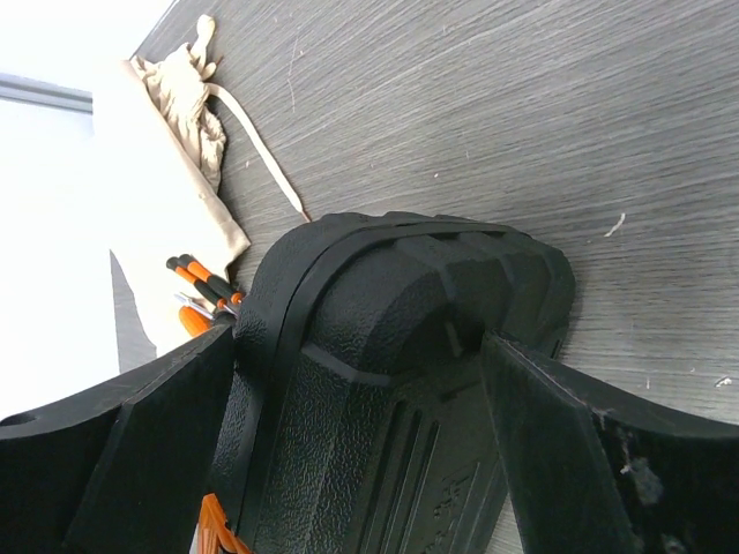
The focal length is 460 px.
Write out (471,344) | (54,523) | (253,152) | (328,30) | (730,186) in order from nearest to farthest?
1. (54,523)
2. (471,344)
3. (730,186)
4. (328,30)
5. (253,152)

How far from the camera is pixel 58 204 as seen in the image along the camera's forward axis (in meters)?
0.746

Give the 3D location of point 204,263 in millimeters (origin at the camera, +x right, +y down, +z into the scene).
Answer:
(-156, -18, 446)

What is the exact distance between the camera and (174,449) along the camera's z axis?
0.103 metres

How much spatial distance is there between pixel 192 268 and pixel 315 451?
0.379m

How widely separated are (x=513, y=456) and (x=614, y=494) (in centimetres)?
4.9

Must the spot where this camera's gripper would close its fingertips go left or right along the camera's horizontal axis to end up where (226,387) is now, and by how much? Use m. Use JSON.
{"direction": "left", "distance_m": 0.041}

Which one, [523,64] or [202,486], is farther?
[523,64]

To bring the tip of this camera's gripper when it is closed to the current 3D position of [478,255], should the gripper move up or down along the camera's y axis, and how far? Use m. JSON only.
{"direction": "up", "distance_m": 0.026}

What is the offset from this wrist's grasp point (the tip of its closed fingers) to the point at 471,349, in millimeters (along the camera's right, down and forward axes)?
(35, 2, -12)

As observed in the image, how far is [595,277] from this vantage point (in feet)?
0.661

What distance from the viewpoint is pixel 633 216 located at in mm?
189

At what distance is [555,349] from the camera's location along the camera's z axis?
20.5cm

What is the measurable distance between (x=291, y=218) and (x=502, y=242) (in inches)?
9.03

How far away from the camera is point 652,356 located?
18.7 cm

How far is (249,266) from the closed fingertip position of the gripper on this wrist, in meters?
0.289

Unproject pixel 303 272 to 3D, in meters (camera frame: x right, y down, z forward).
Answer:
(-0.017, -0.003, 0.126)

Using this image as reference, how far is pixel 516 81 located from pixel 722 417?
0.170m

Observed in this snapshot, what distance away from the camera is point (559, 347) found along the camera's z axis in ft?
0.685

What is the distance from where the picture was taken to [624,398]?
0.284ft

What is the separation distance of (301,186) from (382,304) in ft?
0.854

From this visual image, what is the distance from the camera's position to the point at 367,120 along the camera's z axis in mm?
297

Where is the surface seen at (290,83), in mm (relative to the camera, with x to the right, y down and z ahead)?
(-58, -157, 357)

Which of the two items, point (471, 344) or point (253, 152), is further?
point (253, 152)

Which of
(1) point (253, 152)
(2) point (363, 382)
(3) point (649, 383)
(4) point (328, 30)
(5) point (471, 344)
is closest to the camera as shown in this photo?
(2) point (363, 382)

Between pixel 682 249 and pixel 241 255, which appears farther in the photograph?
pixel 241 255
